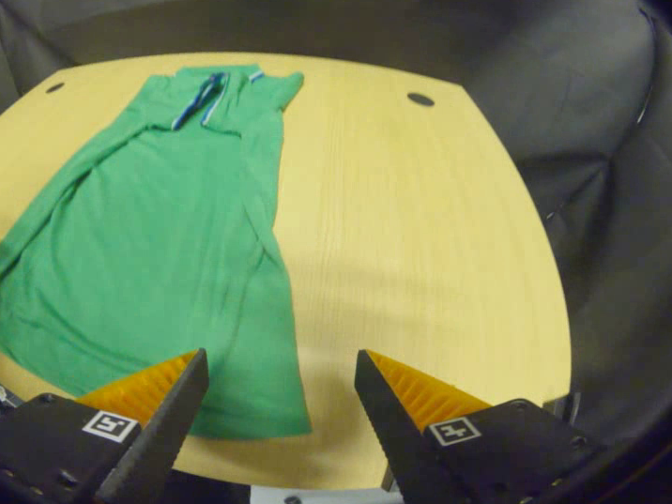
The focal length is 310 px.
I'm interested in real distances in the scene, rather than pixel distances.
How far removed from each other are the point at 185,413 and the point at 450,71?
76.1cm

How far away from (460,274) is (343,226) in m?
0.132

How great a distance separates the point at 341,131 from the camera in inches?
14.81

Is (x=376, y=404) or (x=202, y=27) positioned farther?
(x=202, y=27)

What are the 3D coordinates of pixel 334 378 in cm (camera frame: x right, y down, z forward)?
(0.2, 11.1, 21.4)

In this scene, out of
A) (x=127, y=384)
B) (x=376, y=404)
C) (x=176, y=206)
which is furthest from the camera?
(x=176, y=206)

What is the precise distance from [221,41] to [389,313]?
26.37 inches

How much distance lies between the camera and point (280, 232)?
0.896ft

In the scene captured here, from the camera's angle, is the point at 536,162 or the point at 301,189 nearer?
the point at 301,189

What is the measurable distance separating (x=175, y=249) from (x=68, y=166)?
20.5 cm

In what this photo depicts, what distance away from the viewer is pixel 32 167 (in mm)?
241

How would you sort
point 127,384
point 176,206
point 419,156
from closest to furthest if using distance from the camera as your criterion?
point 127,384 → point 176,206 → point 419,156

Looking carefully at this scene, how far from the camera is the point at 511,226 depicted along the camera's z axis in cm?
34.3

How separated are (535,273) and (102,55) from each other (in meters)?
1.016

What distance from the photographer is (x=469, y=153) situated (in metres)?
0.413

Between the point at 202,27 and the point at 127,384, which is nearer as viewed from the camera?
the point at 127,384

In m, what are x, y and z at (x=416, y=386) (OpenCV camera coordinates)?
(0.036, 0.065, 0.115)

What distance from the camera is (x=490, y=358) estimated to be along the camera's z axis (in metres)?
0.245

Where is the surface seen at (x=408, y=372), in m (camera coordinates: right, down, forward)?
(0.036, 0.064, 0.128)

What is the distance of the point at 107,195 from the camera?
24.6 cm

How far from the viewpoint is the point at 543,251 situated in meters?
0.336

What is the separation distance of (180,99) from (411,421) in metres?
0.501

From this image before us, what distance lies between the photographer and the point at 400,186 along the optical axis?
1.107ft
